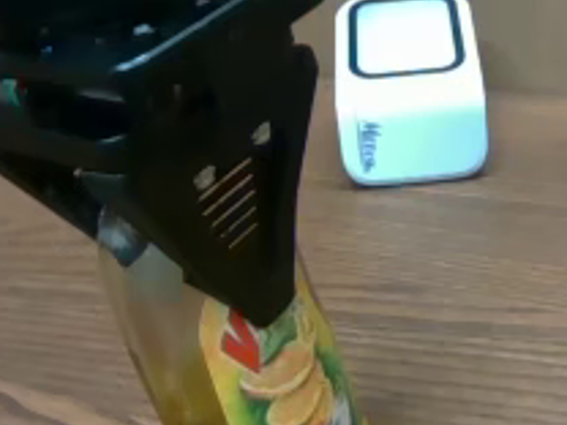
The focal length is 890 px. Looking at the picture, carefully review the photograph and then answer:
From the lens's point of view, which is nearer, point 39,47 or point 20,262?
point 39,47

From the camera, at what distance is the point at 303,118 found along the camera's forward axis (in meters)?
0.24

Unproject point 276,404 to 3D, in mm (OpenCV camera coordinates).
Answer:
(-1, 57, 275)

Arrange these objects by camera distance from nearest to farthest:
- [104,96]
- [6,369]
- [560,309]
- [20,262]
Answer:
[104,96]
[560,309]
[6,369]
[20,262]

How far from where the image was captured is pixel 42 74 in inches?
8.14

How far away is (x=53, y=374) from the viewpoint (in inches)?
17.16

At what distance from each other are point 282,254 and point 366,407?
143 millimetres

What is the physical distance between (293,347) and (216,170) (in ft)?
0.24

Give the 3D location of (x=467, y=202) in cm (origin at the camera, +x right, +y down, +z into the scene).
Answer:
(10.8, -0.5, 51.1)

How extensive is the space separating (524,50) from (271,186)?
0.43m

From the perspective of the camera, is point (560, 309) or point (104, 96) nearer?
point (104, 96)

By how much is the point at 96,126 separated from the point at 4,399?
0.25 metres

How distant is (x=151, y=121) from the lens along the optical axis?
0.20 m

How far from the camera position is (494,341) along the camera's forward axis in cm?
39.8

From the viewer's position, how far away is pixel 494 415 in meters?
0.36

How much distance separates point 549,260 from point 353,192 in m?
0.14

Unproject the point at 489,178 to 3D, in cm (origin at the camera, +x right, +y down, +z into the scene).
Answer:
(12.7, -2.1, 53.3)

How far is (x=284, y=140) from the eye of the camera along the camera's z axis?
0.784 feet

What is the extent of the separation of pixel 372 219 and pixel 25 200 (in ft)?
0.77

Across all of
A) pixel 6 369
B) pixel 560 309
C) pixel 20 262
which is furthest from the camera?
pixel 20 262

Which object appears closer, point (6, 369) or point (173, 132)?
point (173, 132)

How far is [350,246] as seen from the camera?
490mm

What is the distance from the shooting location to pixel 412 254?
47.4cm
